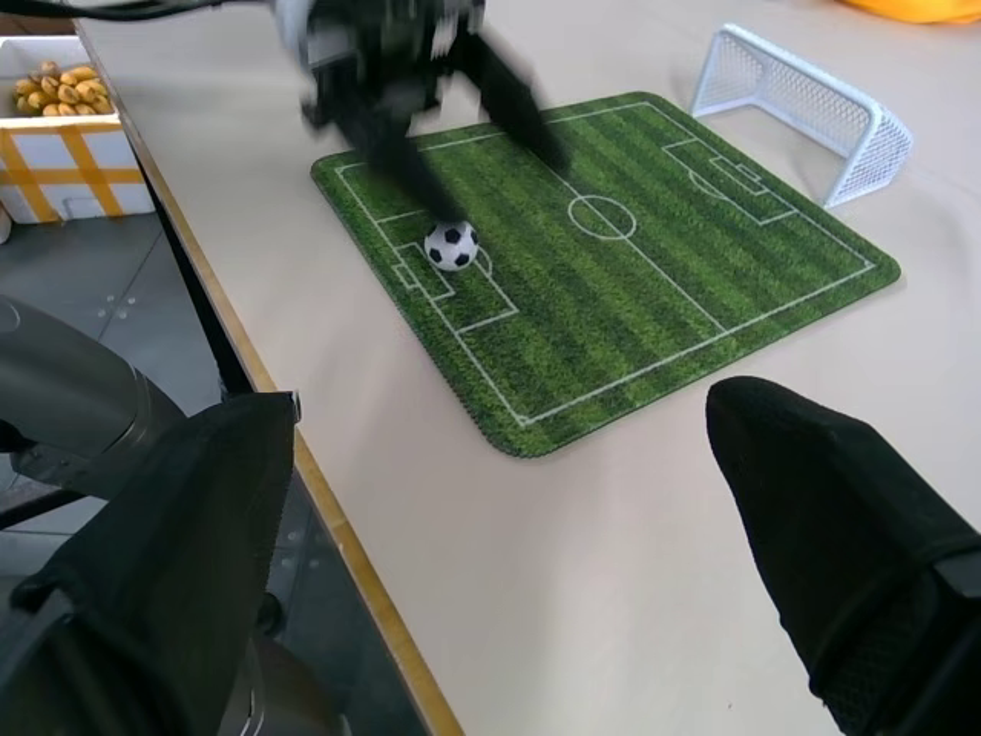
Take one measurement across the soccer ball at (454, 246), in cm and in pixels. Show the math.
Physical size ≈ 2.4 cm
Edge pixels: (424, 250), (479, 244)
Size in the image = sqrt((479 - 424)^2 + (250 - 244)^2) = 55 px
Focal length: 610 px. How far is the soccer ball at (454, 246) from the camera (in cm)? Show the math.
Depth = focal length * physical size / size in the image = 610 * 2.4 / 55 = 26.6 cm
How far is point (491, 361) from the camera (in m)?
0.24
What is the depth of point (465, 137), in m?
0.35
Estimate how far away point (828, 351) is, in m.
0.26
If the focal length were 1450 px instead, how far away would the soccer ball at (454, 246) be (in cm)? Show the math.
Depth = focal length * physical size / size in the image = 1450 * 2.4 / 55 = 63.3 cm
